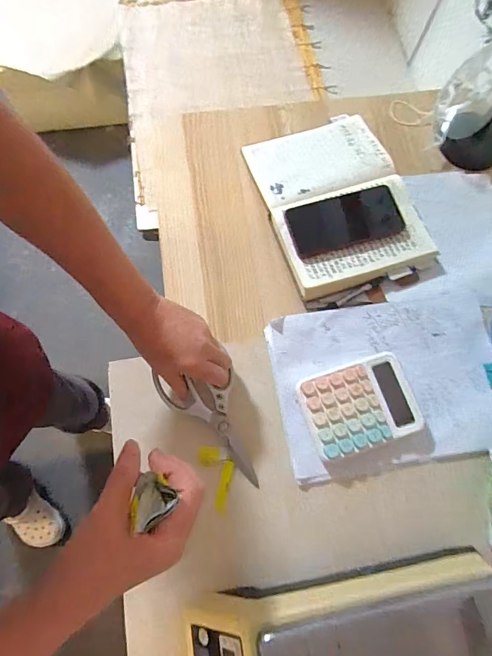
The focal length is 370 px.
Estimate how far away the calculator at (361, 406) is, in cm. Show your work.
Edge pixels: (309, 427), (410, 388)
Real size: about 13.8 cm
Apparent size = sqrt((410 - 309)^2 + (427 - 388)^2) = 108 px
Depth = focal length * real size / apparent size = 370 * 13.8 / 108 = 47.3 cm
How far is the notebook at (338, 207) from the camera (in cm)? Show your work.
Edge pixels: (327, 123), (394, 280)
Real size: about 25.9 cm
Apparent size = sqrt((394 - 327)^2 + (280 - 123)^2) = 171 px
Depth = focal length * real size / apparent size = 370 * 25.9 / 171 = 56.0 cm
